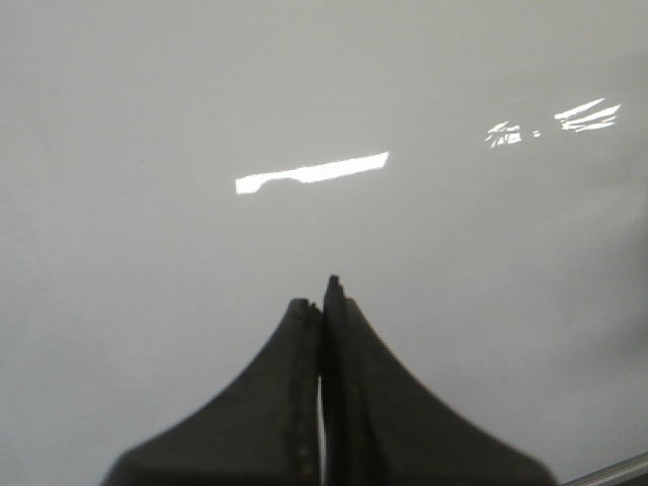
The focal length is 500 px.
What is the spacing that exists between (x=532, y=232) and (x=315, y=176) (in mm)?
194

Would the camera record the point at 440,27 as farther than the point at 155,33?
Yes

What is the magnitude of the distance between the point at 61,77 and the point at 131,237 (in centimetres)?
12.5

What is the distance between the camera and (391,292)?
40.4cm

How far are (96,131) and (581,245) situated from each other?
406 millimetres

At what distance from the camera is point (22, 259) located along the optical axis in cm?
35.3

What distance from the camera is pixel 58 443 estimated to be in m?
0.352

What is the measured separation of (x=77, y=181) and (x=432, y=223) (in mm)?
276

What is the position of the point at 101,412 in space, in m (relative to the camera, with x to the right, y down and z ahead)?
(-0.159, 0.137, 0.357)

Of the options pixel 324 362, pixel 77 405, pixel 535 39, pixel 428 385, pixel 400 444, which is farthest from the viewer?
pixel 535 39

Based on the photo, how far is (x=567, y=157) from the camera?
1.440ft

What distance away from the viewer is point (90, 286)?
36.1 cm

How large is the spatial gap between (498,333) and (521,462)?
38.5cm

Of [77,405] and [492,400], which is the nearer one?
[77,405]

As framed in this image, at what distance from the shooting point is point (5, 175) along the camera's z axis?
1.159 ft

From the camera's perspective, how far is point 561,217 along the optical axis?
0.435m

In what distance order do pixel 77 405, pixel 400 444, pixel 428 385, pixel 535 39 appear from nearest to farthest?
pixel 400 444, pixel 77 405, pixel 428 385, pixel 535 39

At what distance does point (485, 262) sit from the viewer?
420 mm

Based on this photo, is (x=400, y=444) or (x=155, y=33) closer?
(x=400, y=444)

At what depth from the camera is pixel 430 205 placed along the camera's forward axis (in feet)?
1.360

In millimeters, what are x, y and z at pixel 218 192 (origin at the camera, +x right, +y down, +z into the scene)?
(-82, -21, 382)

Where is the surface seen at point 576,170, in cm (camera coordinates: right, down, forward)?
(22.1, -4.4, 44.0)
